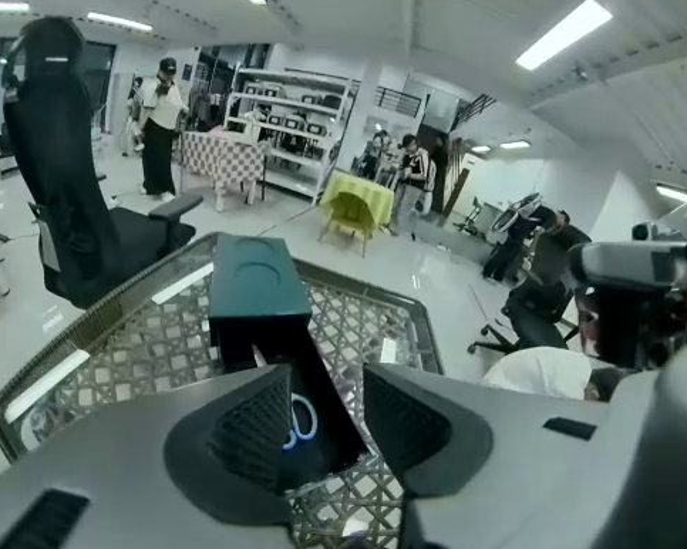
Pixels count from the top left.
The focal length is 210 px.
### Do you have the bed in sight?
no

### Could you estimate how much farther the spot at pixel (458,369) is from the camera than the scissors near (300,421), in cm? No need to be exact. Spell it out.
one hundred eight centimetres

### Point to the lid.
(258,275)

